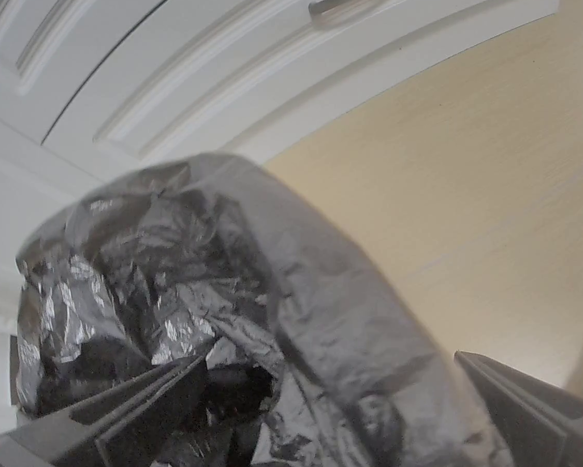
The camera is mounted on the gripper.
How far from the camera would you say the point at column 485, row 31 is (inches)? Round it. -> Approx. 11 inches
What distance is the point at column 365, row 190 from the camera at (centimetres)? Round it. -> Approx. 32 centimetres
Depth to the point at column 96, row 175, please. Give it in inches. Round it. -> Approx. 13 inches
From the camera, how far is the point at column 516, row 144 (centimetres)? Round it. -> Approx. 24 centimetres
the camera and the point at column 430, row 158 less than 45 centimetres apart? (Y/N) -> Y
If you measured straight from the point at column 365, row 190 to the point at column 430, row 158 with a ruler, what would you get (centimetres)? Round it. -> Approx. 9 centimetres
